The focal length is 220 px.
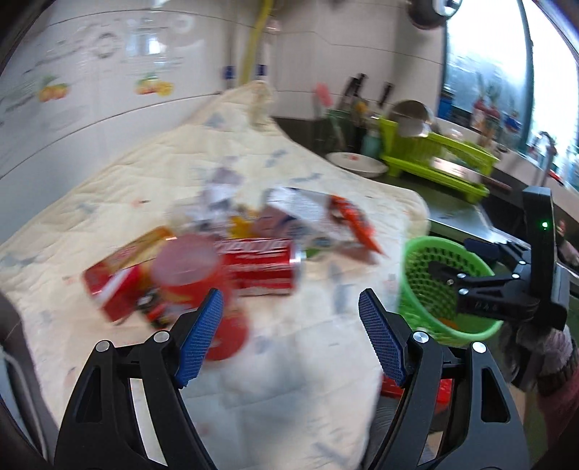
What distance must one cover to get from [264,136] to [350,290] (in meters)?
0.474

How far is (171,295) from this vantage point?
0.132 meters

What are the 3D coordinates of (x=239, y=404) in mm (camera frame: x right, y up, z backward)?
(-48, -155, -156)

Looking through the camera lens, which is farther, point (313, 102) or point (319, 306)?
point (313, 102)

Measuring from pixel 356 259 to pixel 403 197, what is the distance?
26.2 centimetres

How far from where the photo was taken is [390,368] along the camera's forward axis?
0.070 metres

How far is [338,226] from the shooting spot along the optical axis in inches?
11.13

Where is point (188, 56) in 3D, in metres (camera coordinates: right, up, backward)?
(-0.251, 0.434, -0.372)

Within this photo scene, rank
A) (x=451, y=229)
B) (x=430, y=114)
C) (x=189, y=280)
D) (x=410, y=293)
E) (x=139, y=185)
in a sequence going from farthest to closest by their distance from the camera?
1. (x=430, y=114)
2. (x=451, y=229)
3. (x=139, y=185)
4. (x=410, y=293)
5. (x=189, y=280)

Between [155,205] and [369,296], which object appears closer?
[369,296]

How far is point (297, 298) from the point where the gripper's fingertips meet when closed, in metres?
0.138

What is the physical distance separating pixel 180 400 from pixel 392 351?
7.6 cm

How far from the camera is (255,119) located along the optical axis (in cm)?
52.6

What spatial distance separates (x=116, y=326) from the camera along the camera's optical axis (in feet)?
0.643

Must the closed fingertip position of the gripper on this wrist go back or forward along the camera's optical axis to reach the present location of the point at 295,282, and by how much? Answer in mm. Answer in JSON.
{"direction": "forward", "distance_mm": 103}

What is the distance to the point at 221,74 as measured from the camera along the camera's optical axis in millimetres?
493

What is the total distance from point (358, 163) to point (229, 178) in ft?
1.737

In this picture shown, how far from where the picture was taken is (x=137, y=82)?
0.296 metres

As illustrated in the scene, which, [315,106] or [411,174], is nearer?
[411,174]

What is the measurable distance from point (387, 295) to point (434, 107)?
86.4 cm

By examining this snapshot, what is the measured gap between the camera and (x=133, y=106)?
318 millimetres

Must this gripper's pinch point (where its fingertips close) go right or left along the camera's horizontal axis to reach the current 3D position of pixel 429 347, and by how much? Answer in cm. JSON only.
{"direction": "right", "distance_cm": 5.2}

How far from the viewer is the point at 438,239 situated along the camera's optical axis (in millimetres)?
433

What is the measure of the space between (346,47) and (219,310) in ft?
3.439

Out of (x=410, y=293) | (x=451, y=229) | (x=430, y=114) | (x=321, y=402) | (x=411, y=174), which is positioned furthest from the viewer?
(x=411, y=174)

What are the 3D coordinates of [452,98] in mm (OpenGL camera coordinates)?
(684, 576, -626)

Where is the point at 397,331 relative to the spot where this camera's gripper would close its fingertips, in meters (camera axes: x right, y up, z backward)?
(0.043, -0.005, 0.054)
